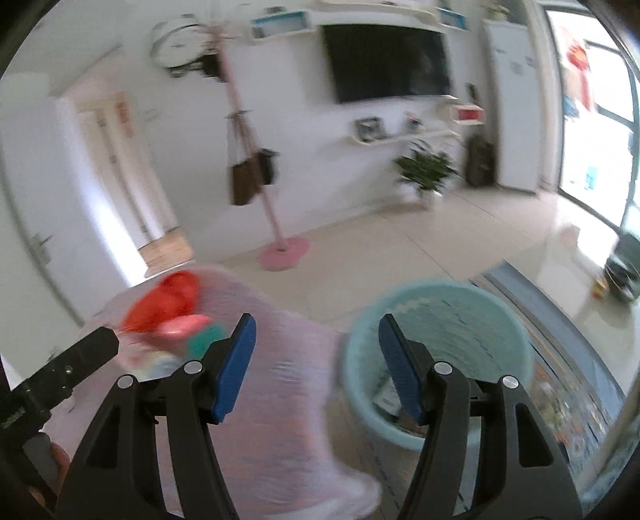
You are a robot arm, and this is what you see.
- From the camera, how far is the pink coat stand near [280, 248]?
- 173.8 cm
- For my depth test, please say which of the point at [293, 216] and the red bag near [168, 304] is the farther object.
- the point at [293, 216]
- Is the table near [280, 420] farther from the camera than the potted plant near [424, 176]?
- no
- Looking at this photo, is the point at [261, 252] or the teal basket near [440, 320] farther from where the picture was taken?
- the point at [261, 252]
